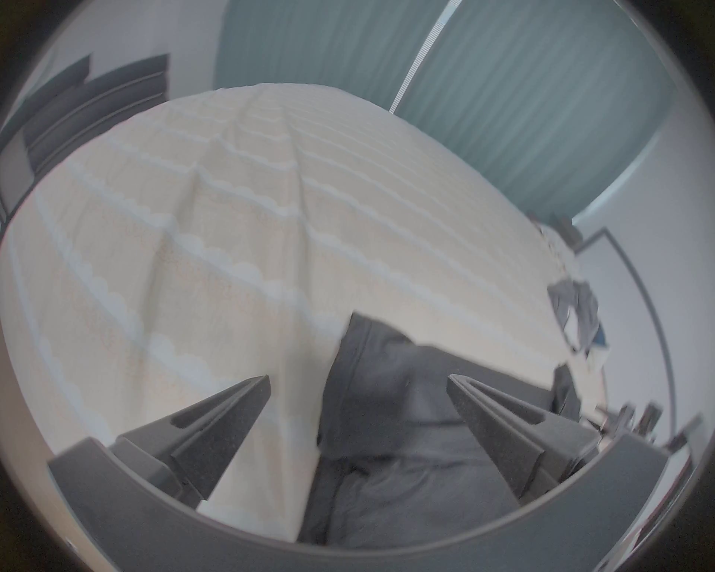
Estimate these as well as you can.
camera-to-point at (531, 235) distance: 71.1 cm
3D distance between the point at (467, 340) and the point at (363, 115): 70.8 cm
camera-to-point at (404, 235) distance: 24.3 cm
